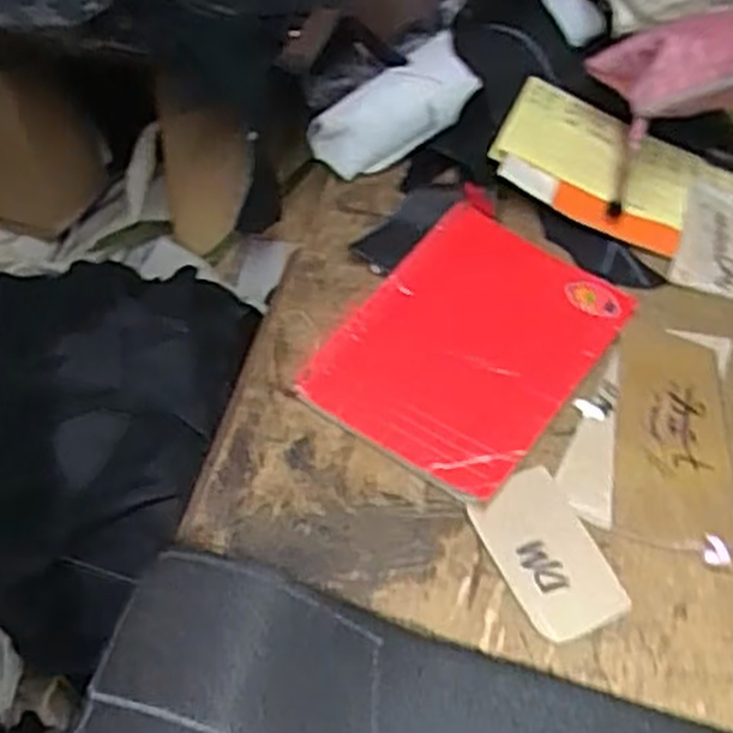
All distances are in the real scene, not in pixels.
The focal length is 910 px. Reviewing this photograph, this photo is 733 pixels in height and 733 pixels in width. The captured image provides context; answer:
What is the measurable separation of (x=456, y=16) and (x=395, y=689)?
537 millimetres

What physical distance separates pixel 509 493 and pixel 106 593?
1.297 feet

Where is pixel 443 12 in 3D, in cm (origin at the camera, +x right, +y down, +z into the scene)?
(6.3, -28.7, 74.9)

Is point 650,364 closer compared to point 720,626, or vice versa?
point 720,626

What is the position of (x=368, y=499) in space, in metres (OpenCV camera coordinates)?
(0.001, 0.079, 0.534)

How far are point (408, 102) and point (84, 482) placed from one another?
395 millimetres

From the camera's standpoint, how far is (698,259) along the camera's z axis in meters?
0.634

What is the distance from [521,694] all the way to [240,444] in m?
0.221

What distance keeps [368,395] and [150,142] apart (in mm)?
754

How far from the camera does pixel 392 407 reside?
0.564 m

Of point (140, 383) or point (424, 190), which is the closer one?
point (424, 190)

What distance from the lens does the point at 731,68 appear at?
588 mm

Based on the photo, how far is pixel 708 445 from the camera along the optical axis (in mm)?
555

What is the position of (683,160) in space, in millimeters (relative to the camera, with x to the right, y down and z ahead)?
(238, -155, 686)

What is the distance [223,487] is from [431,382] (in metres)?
0.145

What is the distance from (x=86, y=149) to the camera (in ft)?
3.639

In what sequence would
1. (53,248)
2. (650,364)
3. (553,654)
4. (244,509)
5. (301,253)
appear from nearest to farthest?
(553,654)
(244,509)
(650,364)
(301,253)
(53,248)

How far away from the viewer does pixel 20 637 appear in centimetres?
82.3

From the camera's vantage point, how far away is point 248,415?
1.866ft

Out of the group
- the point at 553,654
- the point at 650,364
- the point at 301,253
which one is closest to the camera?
the point at 553,654

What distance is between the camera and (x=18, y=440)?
2.416ft

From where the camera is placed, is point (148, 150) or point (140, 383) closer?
point (140, 383)

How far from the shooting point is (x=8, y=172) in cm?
110.9
